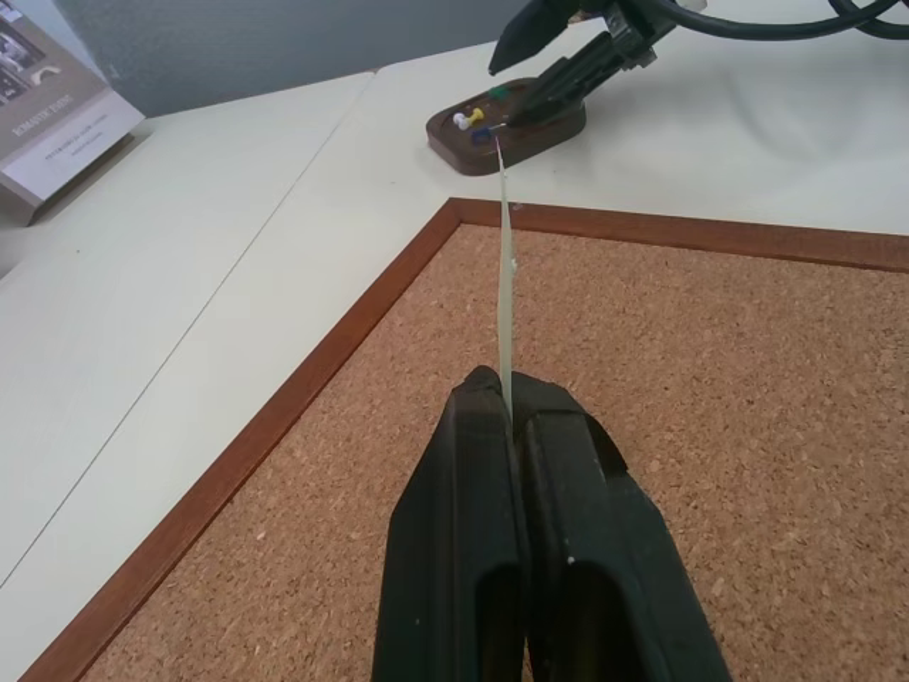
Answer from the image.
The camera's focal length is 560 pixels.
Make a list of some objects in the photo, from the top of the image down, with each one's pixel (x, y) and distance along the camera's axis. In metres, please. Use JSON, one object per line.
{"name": "book", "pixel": [58, 117], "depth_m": 0.508}
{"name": "push pin", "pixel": [483, 135], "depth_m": 0.342}
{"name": "brown wooden tray", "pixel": [458, 148], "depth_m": 0.339}
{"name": "cork board", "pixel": [761, 405], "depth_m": 0.165}

